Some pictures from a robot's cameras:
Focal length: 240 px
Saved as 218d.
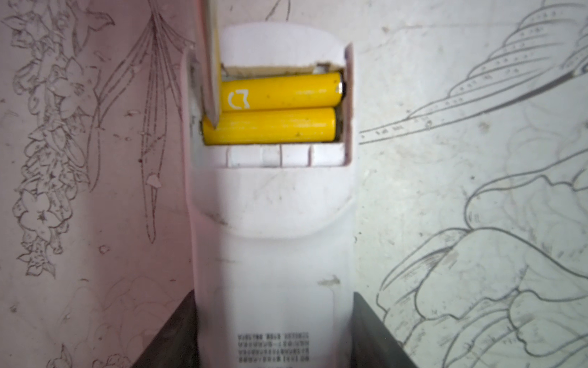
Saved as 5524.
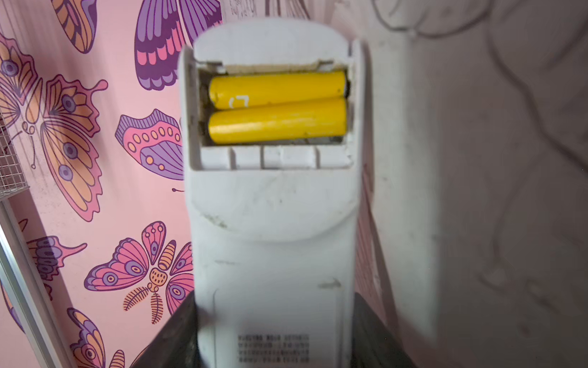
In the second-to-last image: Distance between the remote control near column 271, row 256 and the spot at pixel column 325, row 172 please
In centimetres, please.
3.0
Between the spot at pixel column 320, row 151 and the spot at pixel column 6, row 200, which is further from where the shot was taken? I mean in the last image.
spot at pixel column 6, row 200
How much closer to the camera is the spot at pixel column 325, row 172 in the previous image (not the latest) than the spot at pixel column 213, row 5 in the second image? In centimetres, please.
30.7
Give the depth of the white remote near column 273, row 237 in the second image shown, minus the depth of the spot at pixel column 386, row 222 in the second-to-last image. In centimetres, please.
-2.1
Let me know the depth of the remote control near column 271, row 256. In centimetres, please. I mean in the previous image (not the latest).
7.7
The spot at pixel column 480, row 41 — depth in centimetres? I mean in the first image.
8.7
